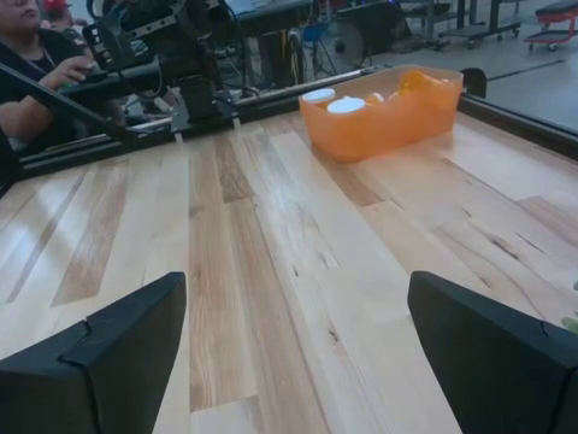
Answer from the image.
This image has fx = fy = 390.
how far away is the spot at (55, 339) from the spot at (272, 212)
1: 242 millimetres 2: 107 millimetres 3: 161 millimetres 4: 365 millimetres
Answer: 4
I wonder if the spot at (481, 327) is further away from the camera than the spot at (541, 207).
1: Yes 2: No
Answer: 2
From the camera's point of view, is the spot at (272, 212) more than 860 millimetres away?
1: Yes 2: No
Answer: 2
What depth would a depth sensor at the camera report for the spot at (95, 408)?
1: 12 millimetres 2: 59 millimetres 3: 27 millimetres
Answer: 2
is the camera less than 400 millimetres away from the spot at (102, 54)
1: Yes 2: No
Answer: 2
